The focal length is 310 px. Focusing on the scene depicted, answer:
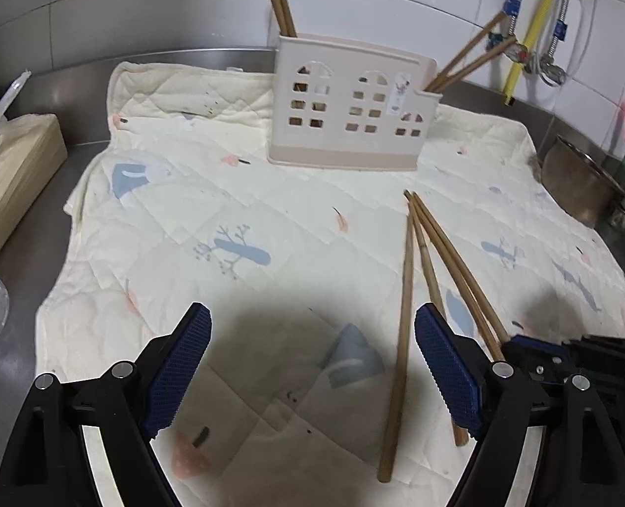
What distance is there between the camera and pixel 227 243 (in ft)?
0.769

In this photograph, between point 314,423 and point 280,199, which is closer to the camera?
point 314,423

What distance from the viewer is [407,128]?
31.9 cm

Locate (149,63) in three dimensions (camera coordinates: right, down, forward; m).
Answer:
(-0.206, -0.233, 0.285)

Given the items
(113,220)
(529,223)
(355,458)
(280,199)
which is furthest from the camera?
(529,223)

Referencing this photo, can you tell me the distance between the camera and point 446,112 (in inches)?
16.88

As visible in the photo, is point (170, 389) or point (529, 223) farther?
point (529, 223)

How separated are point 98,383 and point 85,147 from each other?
41.1cm

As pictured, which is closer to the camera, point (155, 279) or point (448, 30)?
point (155, 279)

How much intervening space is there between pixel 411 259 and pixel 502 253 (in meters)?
0.117

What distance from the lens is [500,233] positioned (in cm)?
29.8

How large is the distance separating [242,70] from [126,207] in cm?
21.9

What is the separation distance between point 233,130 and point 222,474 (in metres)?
0.358

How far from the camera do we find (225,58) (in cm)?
31.0

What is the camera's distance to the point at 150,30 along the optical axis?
0.275 metres

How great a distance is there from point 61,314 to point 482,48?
65.3 centimetres

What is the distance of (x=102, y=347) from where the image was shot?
0.501ft

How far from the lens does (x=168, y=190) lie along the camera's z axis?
0.868 feet

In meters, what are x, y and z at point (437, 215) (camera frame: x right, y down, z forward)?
(0.133, -0.039, 0.304)

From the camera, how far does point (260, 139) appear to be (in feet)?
1.169

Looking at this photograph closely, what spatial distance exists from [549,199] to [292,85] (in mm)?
442

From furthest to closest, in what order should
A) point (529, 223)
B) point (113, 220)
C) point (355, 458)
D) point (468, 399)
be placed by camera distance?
point (529, 223)
point (113, 220)
point (355, 458)
point (468, 399)

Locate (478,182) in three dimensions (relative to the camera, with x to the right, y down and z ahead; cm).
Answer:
(23.8, -9.8, 38.2)
